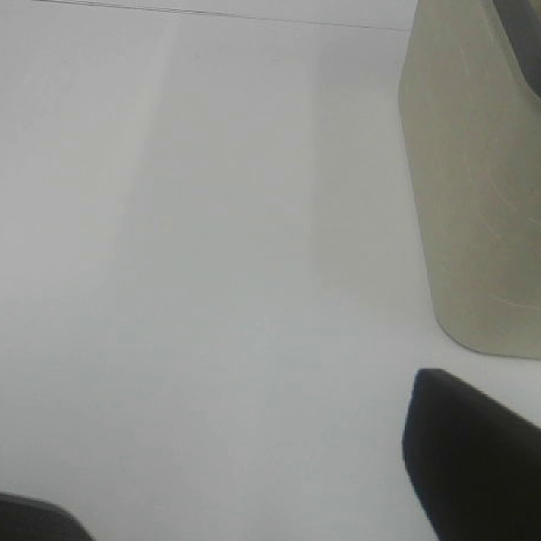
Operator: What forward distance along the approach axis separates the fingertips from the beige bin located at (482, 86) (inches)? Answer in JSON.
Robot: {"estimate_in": 9.6}
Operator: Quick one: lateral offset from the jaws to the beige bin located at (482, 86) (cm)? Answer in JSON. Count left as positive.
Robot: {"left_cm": -17.1}
